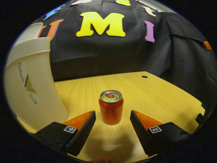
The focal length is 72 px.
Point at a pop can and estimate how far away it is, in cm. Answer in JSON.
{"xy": [111, 107], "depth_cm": 14.9}
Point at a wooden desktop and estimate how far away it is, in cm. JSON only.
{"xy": [151, 95], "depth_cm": 32.9}
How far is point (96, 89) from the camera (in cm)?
38.9
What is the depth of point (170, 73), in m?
0.66
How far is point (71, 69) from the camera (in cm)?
44.0
